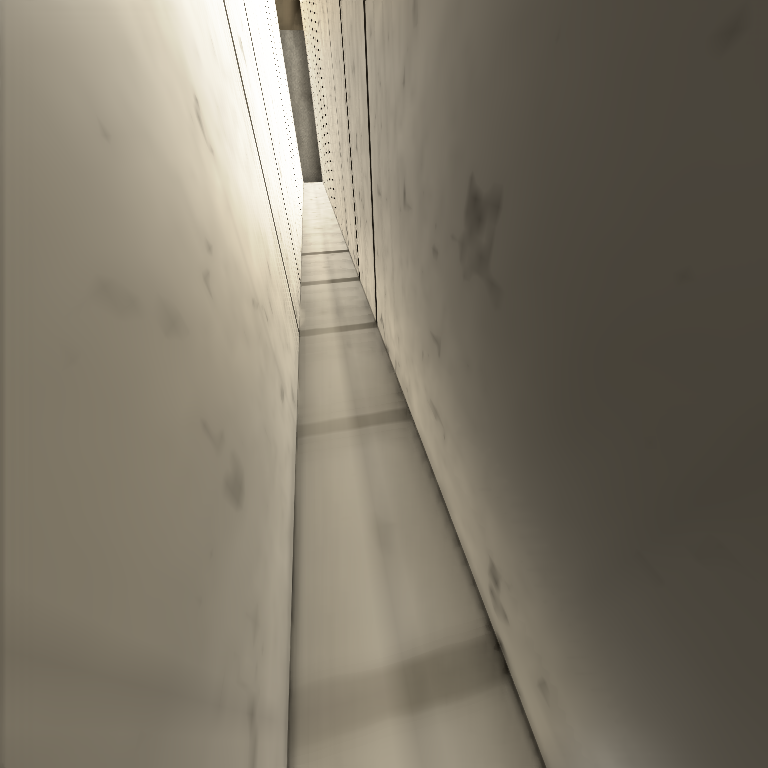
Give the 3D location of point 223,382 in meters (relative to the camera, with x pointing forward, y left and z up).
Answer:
(0.135, 0.071, 0.001)

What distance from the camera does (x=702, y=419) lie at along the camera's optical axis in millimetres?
60

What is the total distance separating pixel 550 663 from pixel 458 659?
2.68 inches

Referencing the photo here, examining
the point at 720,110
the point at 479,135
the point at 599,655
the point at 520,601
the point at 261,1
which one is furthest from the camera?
the point at 261,1

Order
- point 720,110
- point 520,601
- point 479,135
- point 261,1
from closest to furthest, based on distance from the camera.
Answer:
point 720,110 → point 479,135 → point 520,601 → point 261,1

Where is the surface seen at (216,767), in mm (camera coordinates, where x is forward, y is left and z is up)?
(88, 49, -111)

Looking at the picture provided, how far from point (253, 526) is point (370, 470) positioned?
0.136 meters

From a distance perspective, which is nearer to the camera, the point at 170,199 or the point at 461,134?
the point at 170,199

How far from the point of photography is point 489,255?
12.8 cm

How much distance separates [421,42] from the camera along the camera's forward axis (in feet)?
0.540

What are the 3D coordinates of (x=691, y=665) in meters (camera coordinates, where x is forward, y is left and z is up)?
(0.069, -0.070, -0.064)

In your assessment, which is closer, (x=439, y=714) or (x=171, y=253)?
(x=171, y=253)

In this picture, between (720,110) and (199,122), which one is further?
(199,122)

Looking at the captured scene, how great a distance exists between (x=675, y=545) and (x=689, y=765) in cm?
5.6

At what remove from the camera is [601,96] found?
71 mm

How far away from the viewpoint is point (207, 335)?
125 mm

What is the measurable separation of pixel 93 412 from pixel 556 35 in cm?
14.5

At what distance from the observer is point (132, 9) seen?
103 mm

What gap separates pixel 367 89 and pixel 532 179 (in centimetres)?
32.3

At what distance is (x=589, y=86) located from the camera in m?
0.073

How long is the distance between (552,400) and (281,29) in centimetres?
236.1

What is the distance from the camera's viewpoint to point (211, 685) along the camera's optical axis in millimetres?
92

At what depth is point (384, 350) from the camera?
1.382 feet
